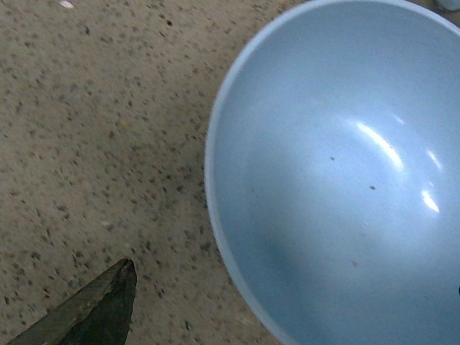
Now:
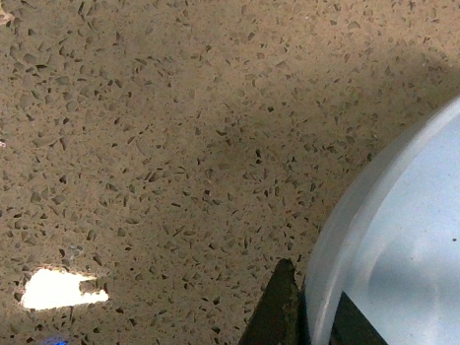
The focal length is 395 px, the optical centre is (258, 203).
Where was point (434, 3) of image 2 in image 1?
out of view
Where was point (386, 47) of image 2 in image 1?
out of view
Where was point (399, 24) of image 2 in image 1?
out of view
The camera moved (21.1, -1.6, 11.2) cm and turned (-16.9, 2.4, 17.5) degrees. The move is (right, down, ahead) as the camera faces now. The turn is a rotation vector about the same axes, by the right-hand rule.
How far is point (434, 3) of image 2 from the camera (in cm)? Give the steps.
In image 1: out of view, so can't triangulate
Depth ≈ 14.8 cm
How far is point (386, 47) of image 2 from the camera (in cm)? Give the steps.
In image 1: out of view, so can't triangulate
Depth ≈ 14.1 cm
